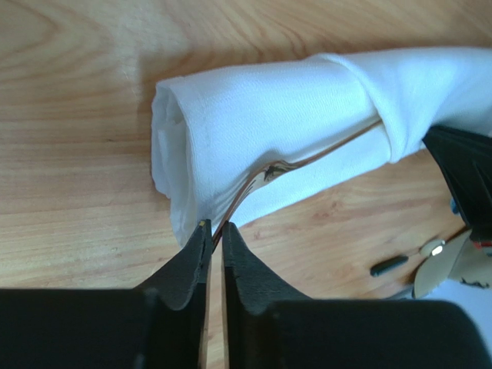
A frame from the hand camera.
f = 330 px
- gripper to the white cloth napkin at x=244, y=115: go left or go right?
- Right, as far as I can tell.
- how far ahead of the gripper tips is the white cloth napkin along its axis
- Estimated 27 millimetres.
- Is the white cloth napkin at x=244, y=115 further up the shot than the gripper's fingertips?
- Yes.
